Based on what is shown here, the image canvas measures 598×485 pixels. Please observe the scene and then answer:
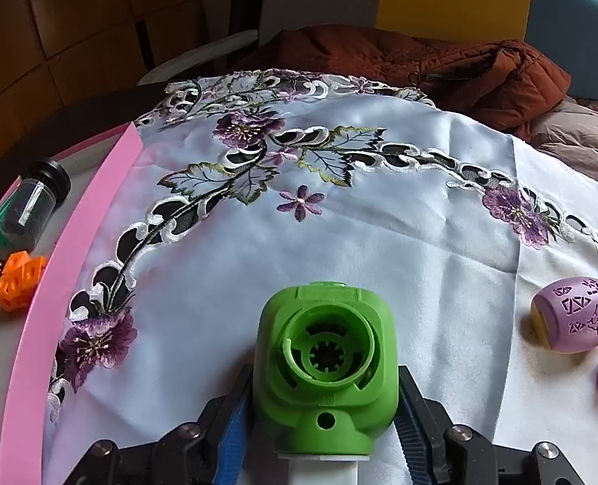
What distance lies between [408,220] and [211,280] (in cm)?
11.6

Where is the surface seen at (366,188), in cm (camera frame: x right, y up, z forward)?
(4.3, 3.6, 19.4)

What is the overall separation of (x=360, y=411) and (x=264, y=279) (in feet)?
0.28

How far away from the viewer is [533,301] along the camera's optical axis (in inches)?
4.91

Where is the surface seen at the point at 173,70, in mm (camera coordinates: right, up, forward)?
(-314, 440, 639)

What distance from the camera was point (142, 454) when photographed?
0.202 ft

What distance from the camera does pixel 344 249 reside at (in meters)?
0.16

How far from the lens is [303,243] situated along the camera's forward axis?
0.17 metres

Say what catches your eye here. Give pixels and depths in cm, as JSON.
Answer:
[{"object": "brown jacket", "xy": [427, 72], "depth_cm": 44.9}, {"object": "white embroidered cloth", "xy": [377, 242], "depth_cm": 16.4}]

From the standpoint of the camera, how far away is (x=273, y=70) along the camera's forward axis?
32.7 cm

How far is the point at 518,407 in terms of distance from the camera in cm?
9.9

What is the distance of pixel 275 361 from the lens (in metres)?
0.09

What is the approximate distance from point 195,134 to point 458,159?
227mm

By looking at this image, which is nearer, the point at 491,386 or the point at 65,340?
the point at 491,386

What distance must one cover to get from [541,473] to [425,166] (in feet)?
0.68

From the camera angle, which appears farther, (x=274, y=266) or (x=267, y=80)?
(x=267, y=80)

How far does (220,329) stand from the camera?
0.13m

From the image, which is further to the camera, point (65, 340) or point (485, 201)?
point (485, 201)
